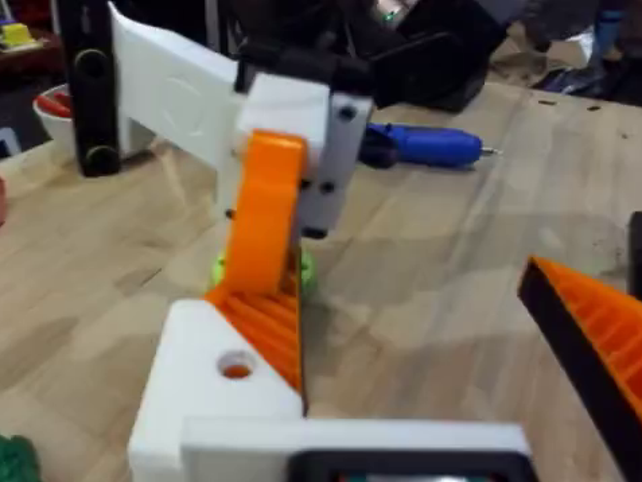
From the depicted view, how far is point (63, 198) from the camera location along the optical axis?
0.54 m

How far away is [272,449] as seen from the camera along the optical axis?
98 mm

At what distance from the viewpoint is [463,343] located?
1.272ft

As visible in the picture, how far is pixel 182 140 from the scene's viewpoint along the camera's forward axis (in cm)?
27.7

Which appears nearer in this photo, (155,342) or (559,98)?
(155,342)

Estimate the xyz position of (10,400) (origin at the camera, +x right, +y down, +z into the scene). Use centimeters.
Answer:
(-21.2, 10.9, 32.4)

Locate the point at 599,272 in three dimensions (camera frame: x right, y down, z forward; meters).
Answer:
(0.260, 0.030, 0.471)

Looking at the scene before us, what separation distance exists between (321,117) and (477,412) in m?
0.24

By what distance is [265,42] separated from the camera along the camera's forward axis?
227 mm

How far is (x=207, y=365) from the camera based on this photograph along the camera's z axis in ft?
0.43

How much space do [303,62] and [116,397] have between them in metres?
0.26

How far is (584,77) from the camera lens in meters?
1.29

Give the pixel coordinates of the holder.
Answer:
(307, 271)

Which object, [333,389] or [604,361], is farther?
[333,389]

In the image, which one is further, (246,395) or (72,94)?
(72,94)

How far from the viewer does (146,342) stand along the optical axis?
1.218 feet

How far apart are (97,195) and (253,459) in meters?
0.51

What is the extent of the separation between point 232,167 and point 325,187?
2.21 inches
